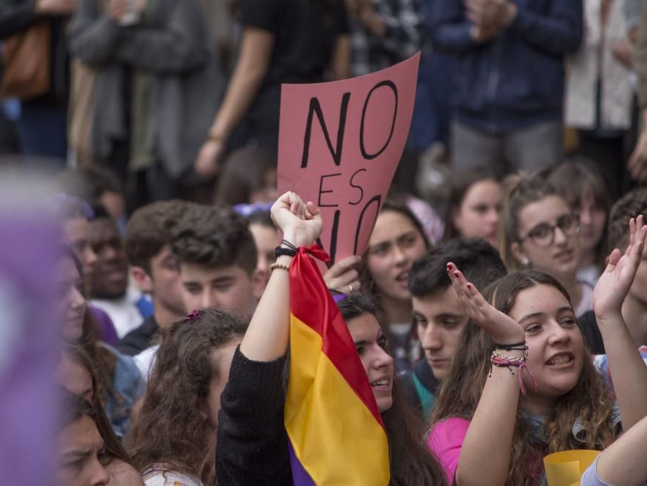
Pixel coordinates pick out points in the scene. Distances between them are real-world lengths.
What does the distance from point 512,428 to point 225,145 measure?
28.2 ft

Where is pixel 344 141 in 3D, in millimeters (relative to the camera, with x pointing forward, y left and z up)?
(6883, -63, 301)

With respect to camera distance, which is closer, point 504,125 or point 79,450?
point 79,450

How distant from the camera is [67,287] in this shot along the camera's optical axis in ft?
26.2

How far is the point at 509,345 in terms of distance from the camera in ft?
20.2

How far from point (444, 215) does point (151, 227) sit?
10.5 ft

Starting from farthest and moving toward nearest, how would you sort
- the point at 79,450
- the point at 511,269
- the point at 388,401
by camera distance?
the point at 511,269 → the point at 388,401 → the point at 79,450

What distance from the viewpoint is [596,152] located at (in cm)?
1421

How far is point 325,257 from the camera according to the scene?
5.92 m

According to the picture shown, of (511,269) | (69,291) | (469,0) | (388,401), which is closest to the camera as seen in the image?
(388,401)

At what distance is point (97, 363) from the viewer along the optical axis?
329 inches

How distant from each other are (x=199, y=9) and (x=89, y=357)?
823cm

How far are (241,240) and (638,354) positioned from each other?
3.93m

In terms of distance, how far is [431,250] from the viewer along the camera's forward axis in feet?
30.3

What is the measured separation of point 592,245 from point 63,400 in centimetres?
644

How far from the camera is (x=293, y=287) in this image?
18.8 ft

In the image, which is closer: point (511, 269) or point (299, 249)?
point (299, 249)

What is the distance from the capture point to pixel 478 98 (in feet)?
44.2

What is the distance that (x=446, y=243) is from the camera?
30.2ft

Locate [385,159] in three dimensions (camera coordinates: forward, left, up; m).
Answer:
(6.92, -0.18, 0.25)

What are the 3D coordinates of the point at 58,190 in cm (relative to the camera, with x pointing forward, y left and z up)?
(256, 29, 6)

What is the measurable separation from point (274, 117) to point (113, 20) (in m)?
1.36

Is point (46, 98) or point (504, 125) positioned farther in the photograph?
point (46, 98)
